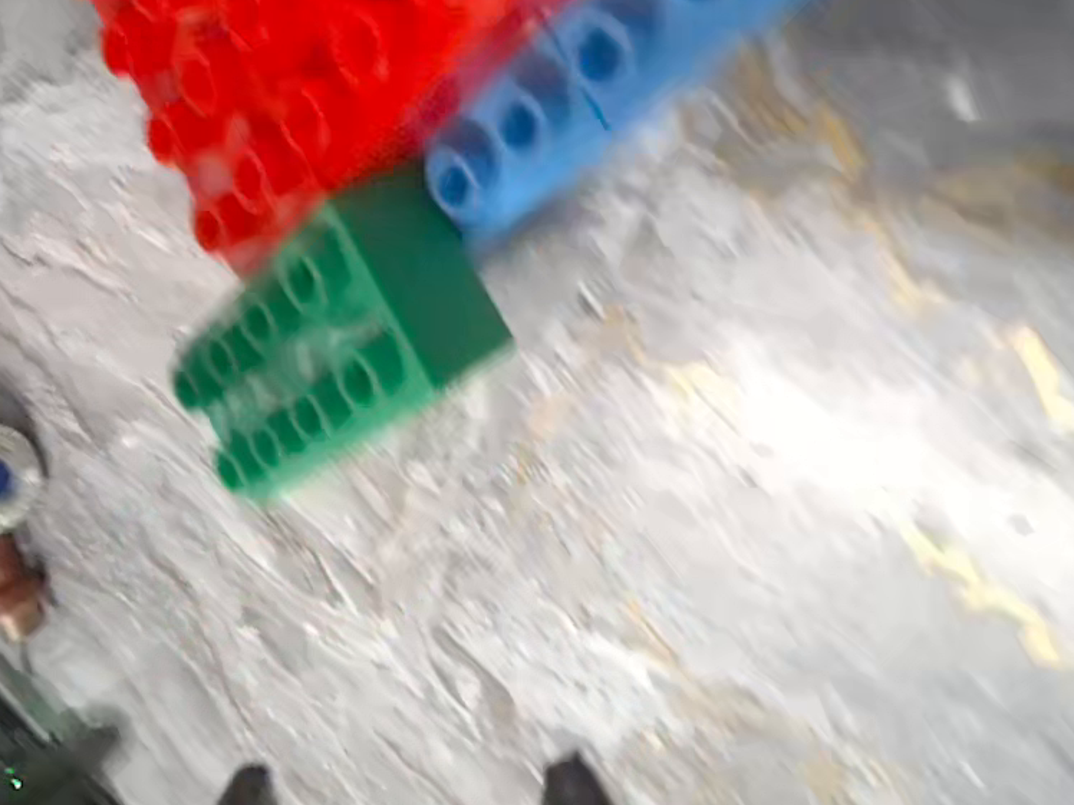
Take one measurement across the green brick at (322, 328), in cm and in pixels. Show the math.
True size ≈ 2.9 cm
Opposite edges: (278, 252), (380, 428)
Size in the image = √((380 - 278)² + (428 - 252)²) = 203 px
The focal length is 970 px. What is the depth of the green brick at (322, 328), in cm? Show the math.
Distance = focal length × true size / size in the image = 970 × 2.9 / 203 = 13.9 cm
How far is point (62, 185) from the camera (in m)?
0.28
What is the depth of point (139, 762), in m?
0.40
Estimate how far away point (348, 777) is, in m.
0.27
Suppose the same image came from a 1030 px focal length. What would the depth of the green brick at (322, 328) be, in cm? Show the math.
Distance = focal length × true size / size in the image = 1030 × 2.9 / 203 = 14.7 cm
